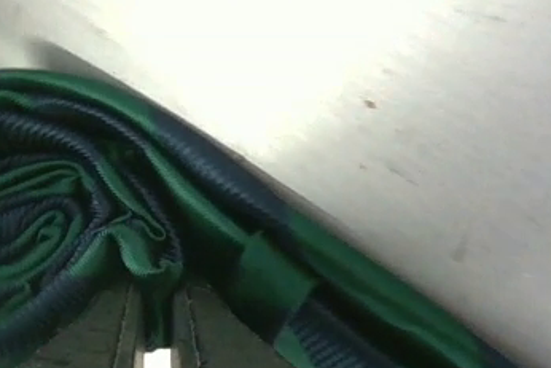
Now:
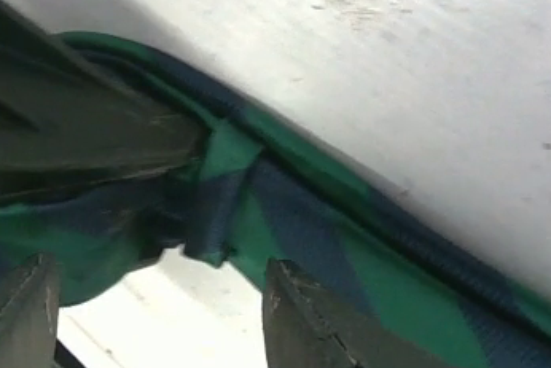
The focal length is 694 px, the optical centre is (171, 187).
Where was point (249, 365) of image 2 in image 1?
hidden
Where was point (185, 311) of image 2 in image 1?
hidden
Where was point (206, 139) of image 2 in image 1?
moved
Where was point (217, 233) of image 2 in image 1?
moved
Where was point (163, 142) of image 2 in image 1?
moved
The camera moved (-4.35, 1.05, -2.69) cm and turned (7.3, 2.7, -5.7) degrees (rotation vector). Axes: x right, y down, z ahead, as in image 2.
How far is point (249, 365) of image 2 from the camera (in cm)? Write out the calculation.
Match in image 1: hidden, so can't triangulate
Depth by eye: about 23.1 cm
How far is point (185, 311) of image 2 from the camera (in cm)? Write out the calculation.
Match in image 1: hidden, so can't triangulate
Depth by eye: about 24.2 cm
